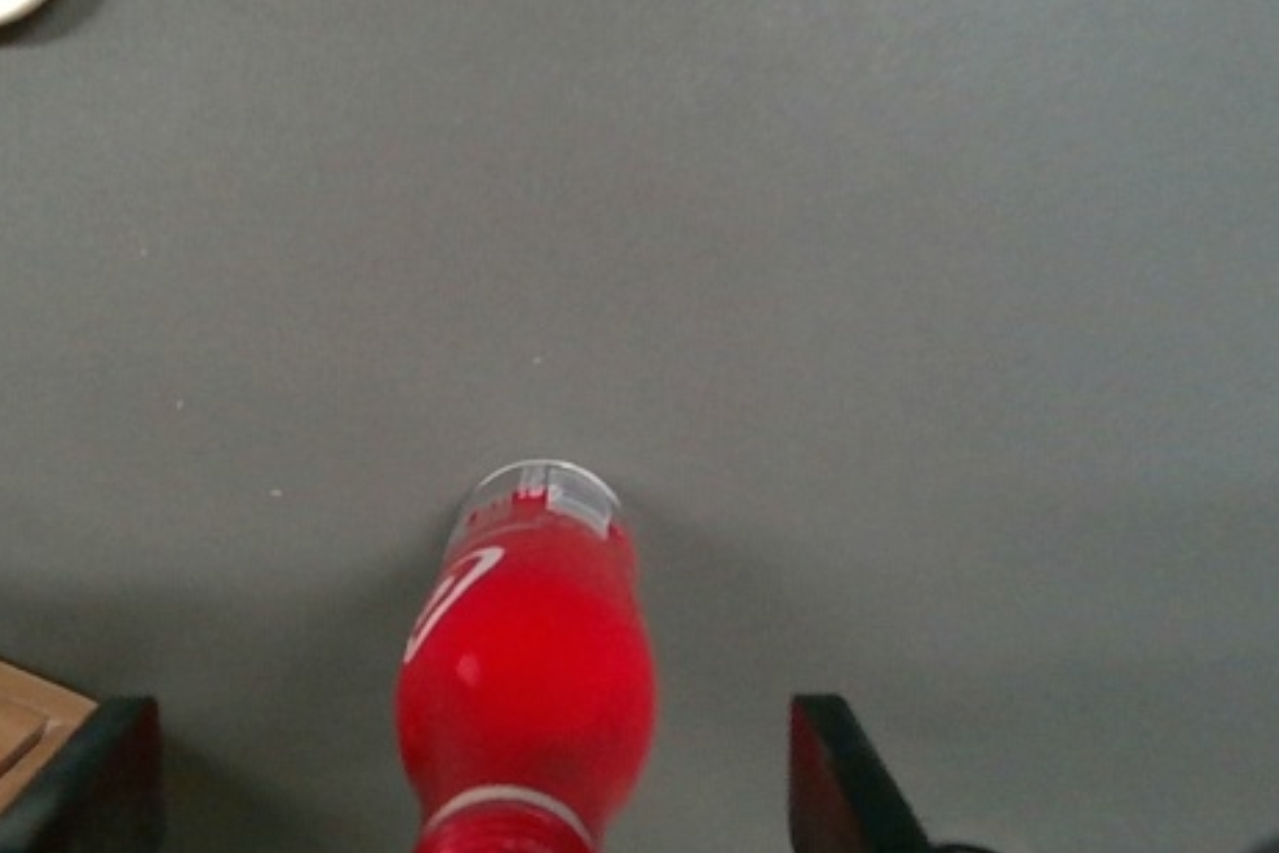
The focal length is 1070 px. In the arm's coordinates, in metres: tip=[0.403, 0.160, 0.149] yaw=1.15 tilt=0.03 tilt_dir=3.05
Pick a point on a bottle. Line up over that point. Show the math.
Bottle: pixel (524, 677)
Where the gripper would land: (480, 618)
Error right in the image ~ 0.008 m
Error up in the image ~ -0.006 m
Image right, in the arm's axes = (cos(yaw), sin(yaw)) = (cos(1.15), sin(1.15)) = (0.408, 0.913)
Image up, in the arm's axes = (-sin(yaw), cos(yaw)) = (-0.913, 0.408)
Move = error right * image right + error up * image up = 0.008 * (0.408, 0.913) + (-0.006) * (-0.913, 0.408) = (0.009, 0.005) m
Goal = tip + move = (0.403, 0.160) + (0.009, 0.005) = (0.412, 0.165) m
Distance to move = sqrt(0.009**2 + 0.005**2) = 0.010 m
Lined up before the move (within 0.02 m)? 0.010 < 0.02, so yes
